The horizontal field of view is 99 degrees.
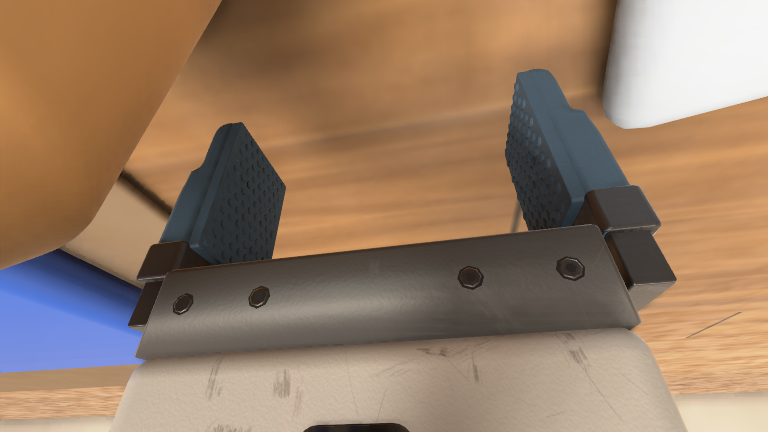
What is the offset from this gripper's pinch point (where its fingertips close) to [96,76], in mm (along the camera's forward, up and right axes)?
(-77, -8, -43)

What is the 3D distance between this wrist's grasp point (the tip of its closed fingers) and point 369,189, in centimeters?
8.6

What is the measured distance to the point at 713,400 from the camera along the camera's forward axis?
3.769 feet

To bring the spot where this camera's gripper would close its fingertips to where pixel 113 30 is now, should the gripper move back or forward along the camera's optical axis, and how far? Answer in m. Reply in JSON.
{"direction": "back", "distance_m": 0.074}

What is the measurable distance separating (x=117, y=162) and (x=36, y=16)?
27 mm

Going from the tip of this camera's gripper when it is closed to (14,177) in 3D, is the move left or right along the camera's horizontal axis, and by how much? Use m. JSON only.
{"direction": "left", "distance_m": 0.048}

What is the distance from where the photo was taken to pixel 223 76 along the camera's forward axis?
5.77 inches

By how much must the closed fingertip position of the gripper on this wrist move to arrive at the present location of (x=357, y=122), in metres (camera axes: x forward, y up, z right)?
(0.041, 0.018, -0.013)

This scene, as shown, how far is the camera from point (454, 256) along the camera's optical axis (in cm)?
6.6

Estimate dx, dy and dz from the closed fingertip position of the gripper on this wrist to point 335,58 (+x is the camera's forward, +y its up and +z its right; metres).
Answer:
(0.013, 0.037, -0.020)

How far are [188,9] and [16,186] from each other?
0.186 feet

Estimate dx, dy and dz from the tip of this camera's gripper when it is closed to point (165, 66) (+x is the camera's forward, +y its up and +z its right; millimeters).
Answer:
(-55, 3, -47)

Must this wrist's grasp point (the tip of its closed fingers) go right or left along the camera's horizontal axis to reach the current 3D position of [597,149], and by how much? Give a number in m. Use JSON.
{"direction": "right", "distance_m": 0.054}

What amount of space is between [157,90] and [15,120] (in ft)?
0.12

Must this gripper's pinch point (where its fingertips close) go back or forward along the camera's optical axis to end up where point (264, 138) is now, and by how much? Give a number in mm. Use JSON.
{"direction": "forward", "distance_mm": 48}

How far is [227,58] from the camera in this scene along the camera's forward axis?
0.14 m

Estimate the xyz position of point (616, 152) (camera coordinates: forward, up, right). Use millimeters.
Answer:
(189, 36, 133)

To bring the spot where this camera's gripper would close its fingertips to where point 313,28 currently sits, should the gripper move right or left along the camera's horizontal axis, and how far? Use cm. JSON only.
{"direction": "left", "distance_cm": 2.7}

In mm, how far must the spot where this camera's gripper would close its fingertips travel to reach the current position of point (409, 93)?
41

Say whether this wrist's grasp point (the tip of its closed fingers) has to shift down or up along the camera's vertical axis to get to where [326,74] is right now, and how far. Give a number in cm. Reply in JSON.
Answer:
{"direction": "up", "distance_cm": 3.3}
